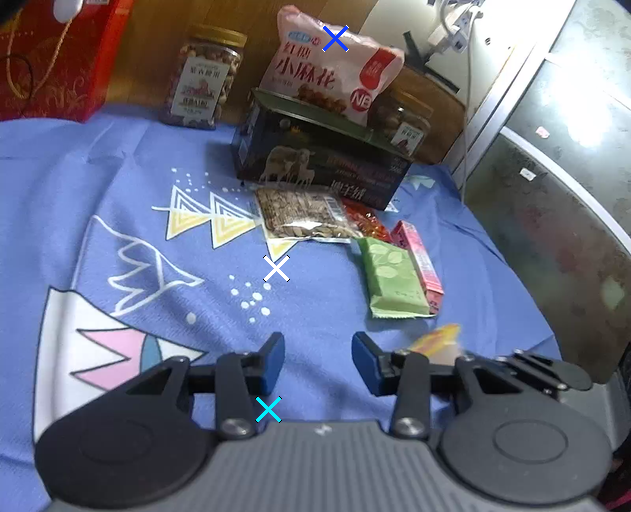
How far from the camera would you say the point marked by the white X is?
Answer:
~8.5 inches
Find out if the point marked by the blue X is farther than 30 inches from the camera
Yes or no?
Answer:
no
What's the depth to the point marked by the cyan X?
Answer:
~5.4 inches
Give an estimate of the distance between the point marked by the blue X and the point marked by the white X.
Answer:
~15.5 inches
